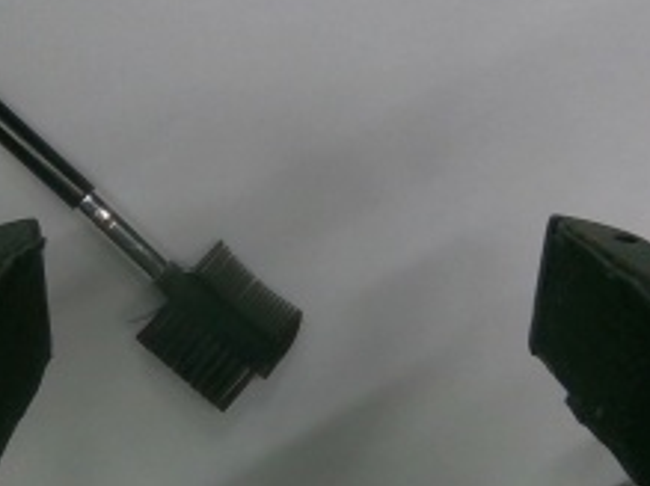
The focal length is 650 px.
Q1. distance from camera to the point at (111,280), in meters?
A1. 0.119m.

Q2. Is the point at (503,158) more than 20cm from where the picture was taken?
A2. No.

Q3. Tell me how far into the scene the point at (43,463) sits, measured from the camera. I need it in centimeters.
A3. 11.8cm.

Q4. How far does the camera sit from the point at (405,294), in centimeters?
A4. 13.8cm.

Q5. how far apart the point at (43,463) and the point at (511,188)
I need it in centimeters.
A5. 11.1cm.

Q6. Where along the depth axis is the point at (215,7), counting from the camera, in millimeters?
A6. 121mm.

